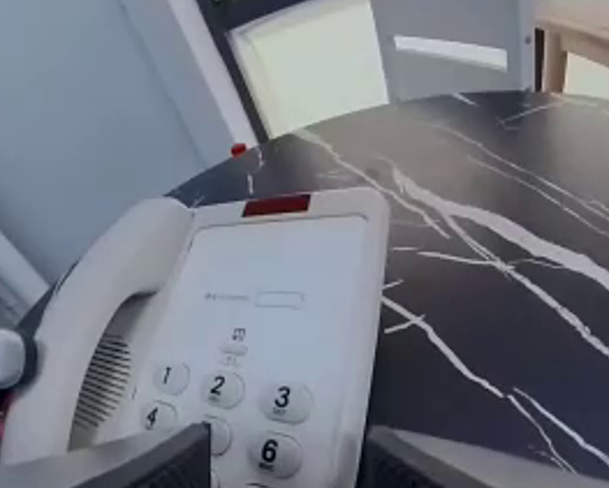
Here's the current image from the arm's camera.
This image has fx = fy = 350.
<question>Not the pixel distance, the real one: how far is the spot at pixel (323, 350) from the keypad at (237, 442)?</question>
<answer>Approximately 4.6 cm</answer>
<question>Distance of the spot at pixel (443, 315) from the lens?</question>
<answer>Approximately 18.1 cm</answer>
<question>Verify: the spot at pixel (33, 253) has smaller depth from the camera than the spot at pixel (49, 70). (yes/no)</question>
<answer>No</answer>
